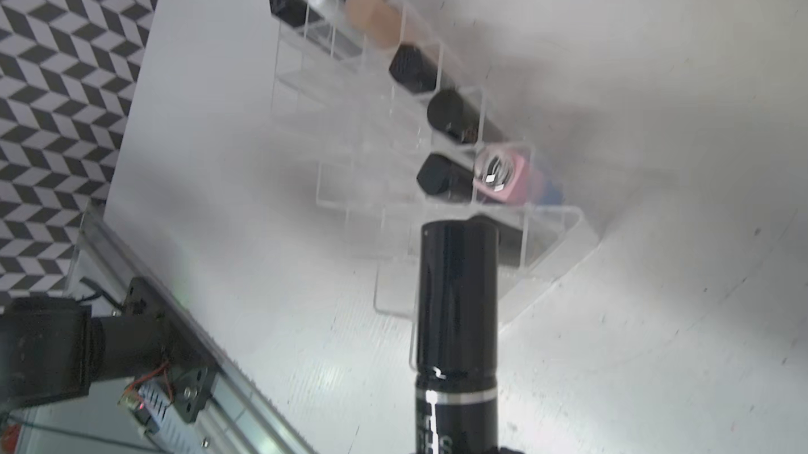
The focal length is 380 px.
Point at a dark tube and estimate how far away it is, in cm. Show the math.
Pixel: (458, 274)
Edges: (416, 397), (496, 397)
Apparent size = 496 - 416 = 80 px
True size: about 2.0 cm
Depth = focal length * true size / apparent size = 380 * 2.0 / 80 = 9.5 cm
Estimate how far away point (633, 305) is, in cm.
20.3
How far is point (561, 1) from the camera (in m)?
0.23
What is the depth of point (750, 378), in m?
0.18
